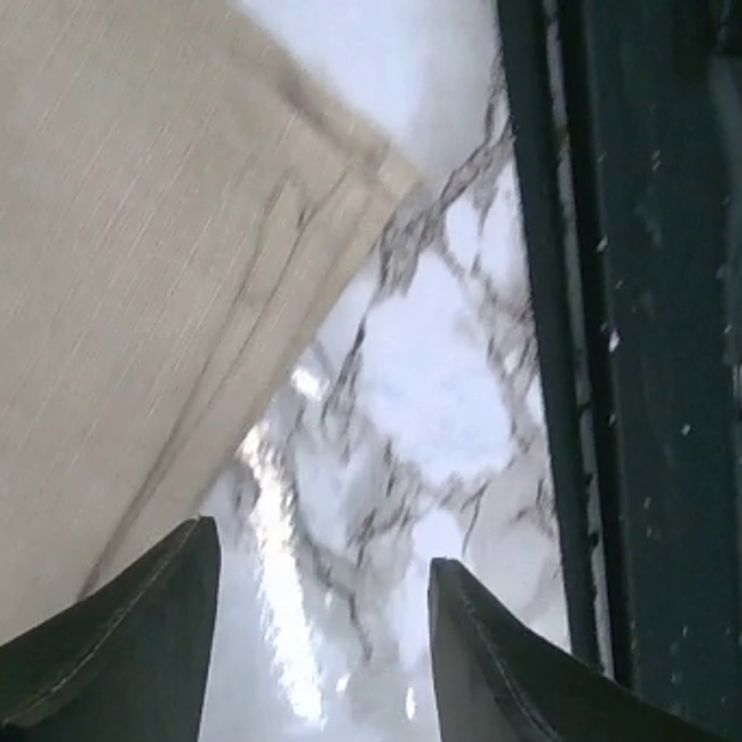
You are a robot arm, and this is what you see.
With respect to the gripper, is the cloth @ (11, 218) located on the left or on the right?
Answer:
left
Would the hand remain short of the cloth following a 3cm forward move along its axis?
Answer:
Yes
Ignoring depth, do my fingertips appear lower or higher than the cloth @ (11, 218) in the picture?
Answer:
Lower
